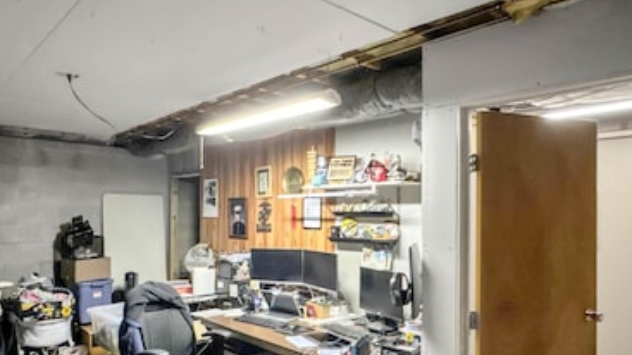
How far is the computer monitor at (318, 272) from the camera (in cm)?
352.2
